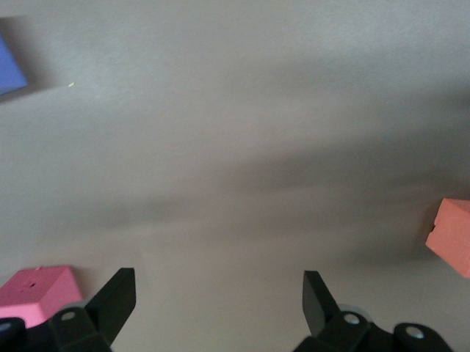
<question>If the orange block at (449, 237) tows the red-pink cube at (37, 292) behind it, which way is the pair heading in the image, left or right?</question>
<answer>right</answer>
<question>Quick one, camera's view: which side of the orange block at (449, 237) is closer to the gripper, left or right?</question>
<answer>left</answer>
